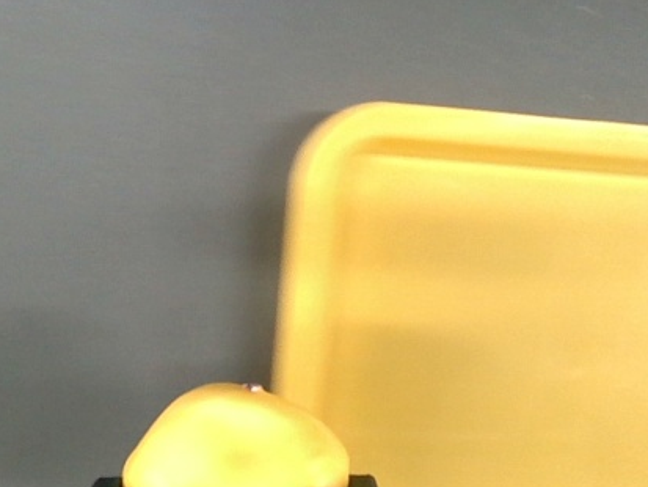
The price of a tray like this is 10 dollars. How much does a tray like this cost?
It costs 10 dollars.
How far off is the tray seen at column 521, row 374 from whoever took this picture?
33.3 centimetres
What depth does the camera see the surface at column 419, row 473 at?
33.7 centimetres
Determine whether the surface at column 567, row 8 is located at a distance greater than 10 centimetres from the camera. Return a boolean.
true
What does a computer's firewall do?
Blocks unwanted network traffic
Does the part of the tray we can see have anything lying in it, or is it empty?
It looks empty
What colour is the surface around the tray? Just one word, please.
Grey
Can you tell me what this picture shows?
A smooth, rounded yellow object is at the bottom edge between dark gripper tips, next to a yellow tray with a rounded corner on a dark grey surface.
